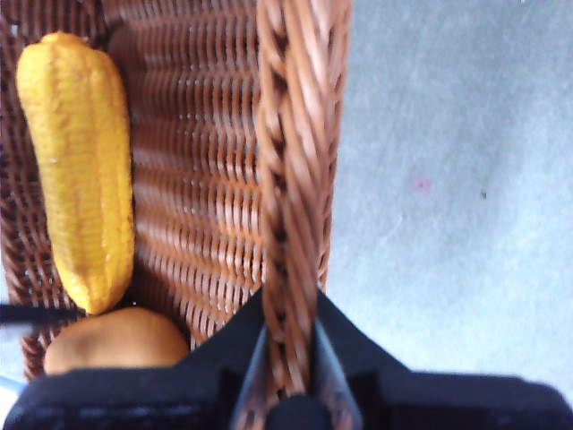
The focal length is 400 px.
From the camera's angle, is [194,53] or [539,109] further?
[539,109]

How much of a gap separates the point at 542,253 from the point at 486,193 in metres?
0.05

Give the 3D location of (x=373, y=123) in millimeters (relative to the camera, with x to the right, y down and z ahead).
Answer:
(53, -60, 267)

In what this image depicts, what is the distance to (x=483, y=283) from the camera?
259mm

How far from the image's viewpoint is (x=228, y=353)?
0.09 metres

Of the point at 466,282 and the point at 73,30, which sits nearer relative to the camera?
the point at 73,30

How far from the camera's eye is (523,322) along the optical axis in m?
0.26

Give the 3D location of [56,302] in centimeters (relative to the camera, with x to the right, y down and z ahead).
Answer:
(-13.4, 5.0, 23.0)

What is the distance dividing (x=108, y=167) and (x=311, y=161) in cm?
14.4

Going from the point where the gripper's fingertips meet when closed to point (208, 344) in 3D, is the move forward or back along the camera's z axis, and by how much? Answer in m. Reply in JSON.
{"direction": "back", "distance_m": 0.046}

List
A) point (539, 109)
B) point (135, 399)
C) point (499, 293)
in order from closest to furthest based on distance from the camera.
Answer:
point (135, 399)
point (539, 109)
point (499, 293)

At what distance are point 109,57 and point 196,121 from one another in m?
0.06

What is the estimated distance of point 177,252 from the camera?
0.672 ft

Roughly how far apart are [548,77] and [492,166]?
0.06 m

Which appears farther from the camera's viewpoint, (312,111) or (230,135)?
(230,135)

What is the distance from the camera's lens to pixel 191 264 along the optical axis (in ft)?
0.66

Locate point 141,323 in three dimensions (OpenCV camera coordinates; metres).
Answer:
(-0.077, 0.056, 0.205)

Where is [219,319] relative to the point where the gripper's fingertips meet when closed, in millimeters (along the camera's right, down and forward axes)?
(-35, 24, 57)

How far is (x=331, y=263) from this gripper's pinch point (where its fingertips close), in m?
0.16

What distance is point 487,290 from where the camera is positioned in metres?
0.26

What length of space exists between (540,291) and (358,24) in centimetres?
20.2

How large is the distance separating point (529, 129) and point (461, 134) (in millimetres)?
37

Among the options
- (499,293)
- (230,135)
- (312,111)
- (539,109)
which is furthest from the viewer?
(499,293)

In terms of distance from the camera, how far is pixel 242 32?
0.540ft

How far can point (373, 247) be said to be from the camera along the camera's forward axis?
28.0cm

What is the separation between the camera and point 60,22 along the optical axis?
212mm

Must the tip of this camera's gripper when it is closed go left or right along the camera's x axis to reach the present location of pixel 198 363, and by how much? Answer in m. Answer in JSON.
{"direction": "left", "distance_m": 0.019}
